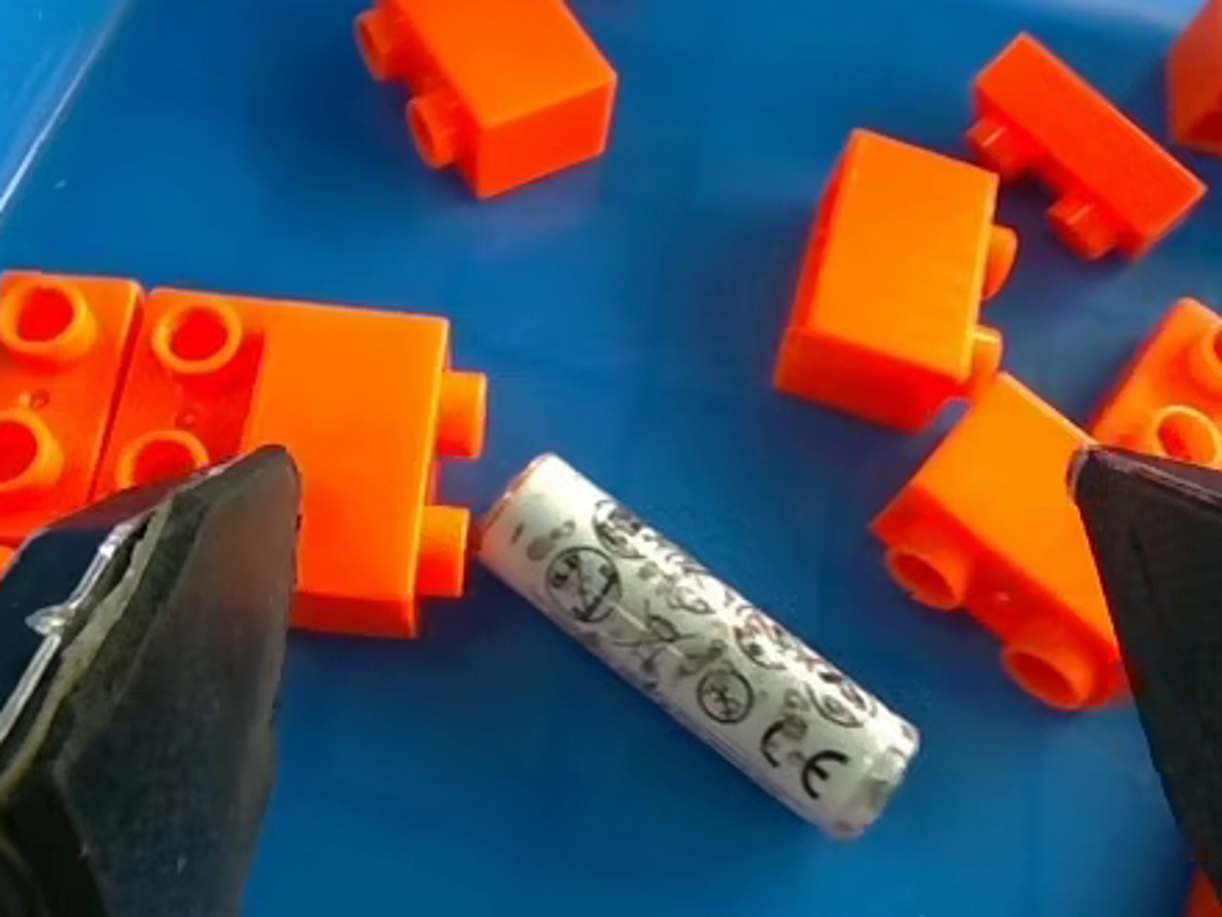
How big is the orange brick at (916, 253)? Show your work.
Real size ≈ 3.4 cm
Edge pixels: (872, 417), (943, 157)
Size in the image = √((943 - 872)² + (417 - 157)²) = 270 px
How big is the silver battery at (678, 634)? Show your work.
Real size ≈ 4.7 cm
Edge pixels: (501, 500), (888, 794)
Size in the image = √((888 - 501)² + (794 - 500)²) = 486 px
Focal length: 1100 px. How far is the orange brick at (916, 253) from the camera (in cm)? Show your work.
Distance = focal length × real size / size in the image = 1100 × 3.4 / 270 = 13.9 cm
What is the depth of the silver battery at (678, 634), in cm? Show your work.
Distance = focal length × real size / size in the image = 1100 × 4.7 / 486 = 10.6 cm
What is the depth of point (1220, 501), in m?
0.078
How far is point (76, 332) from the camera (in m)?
0.114
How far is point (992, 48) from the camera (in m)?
0.168
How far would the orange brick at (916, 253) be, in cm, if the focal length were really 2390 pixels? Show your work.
Distance = focal length × real size / size in the image = 2390 × 3.4 / 270 = 30.1 cm
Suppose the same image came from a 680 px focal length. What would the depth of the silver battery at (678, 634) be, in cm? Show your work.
Distance = focal length × real size / size in the image = 680 × 4.7 / 486 = 6.6 cm
